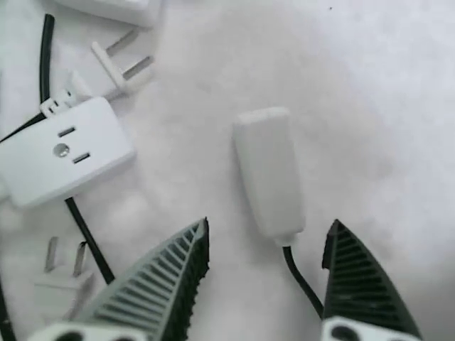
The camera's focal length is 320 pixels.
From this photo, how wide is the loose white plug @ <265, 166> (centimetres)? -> 2.7
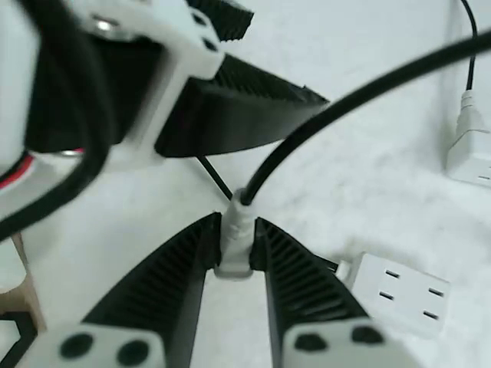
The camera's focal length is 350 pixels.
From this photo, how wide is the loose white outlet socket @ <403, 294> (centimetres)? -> 3.2
